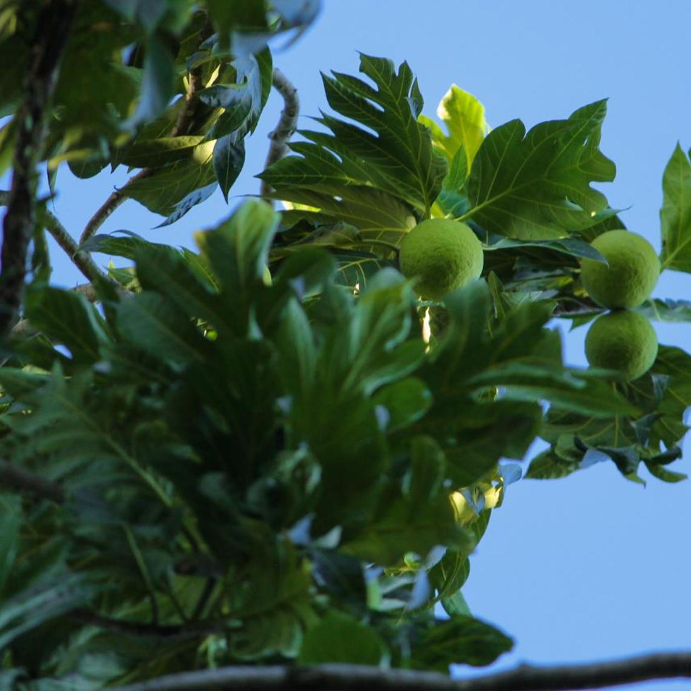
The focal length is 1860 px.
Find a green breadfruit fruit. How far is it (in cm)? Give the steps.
Pixel: (440, 257)
Edge pixels: (398, 266), (481, 248)
Apparent size = √((481 - 398)² + (266 - 248)²) = 85 px
Real size ≈ 14.2 cm
Depth = focal length × real size / apparent size = 1860 × 14.2 / 85 = 310.7 cm
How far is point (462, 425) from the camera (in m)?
2.34
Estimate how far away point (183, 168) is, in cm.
353.5
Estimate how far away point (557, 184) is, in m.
3.21
